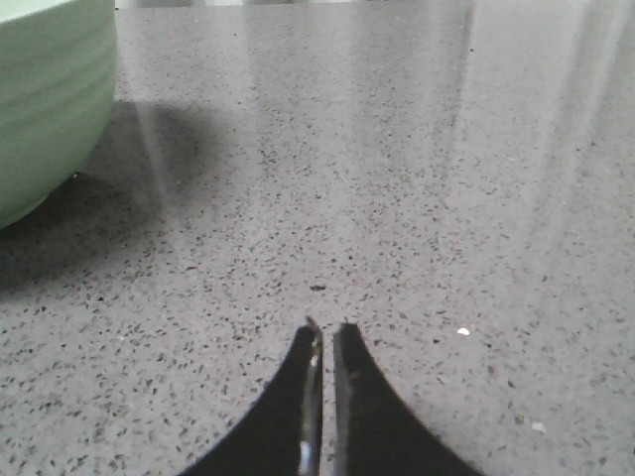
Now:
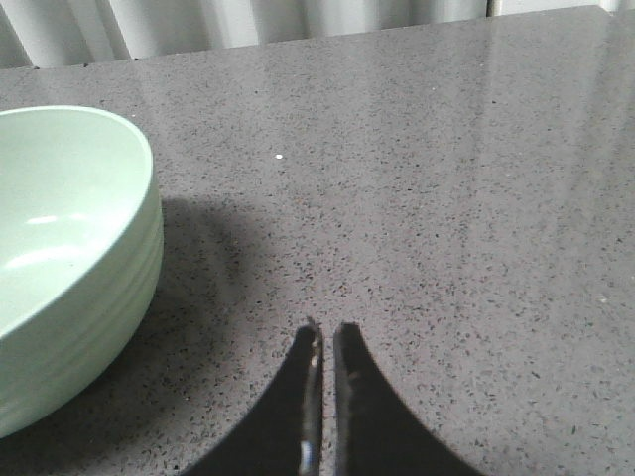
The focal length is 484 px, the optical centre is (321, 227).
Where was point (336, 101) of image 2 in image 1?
[316, 43]
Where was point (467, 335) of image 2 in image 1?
[435, 206]
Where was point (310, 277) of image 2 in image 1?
[273, 161]
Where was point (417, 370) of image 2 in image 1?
[380, 230]
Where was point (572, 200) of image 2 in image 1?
[548, 116]
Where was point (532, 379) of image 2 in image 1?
[501, 238]
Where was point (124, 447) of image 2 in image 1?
[44, 282]
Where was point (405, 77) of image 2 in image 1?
[386, 31]
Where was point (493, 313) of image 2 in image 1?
[463, 191]
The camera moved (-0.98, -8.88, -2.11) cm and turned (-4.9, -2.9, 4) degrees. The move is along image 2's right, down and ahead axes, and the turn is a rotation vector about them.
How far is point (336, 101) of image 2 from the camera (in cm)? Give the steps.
In image 1: (316, 43)
Lens distortion: small
With the camera's turn undone = (316, 43) rotated by (4.9, 2.9, -4) degrees = (326, -6)
Parallax in y = -6 − 101 = -107 px
Pixels from centre = -6 − 227 = -233 px
Depth = (focal length × move down − pixels from centre × move ahead) ÷ parallax = (484 × (-8.88) − (-233) × (-2.11)) ÷ (-107) = (-4297.92 − 491.63) ÷ (-107) = -4789.55 ÷ (-107) = 44.8 cm
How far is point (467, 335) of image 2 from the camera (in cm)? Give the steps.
In image 1: (435, 206)
Lens distortion: small
With the camera's turn undone = (435, 206) rotated by (4.9, 2.9, -4) degrees = (459, 155)
Parallax in y = 155 − 335 = -180 px
Pixels from centre = 155 − 227 = -72 px
Depth = (focal length × move down − pixels from centre × move ahead) ÷ parallax = (484 × (-8.88) − (-72) × (-2.11)) ÷ (-180) = (-4297.92 − 151.92) ÷ (-180) = -4449.84 ÷ (-180) = 24.7 cm
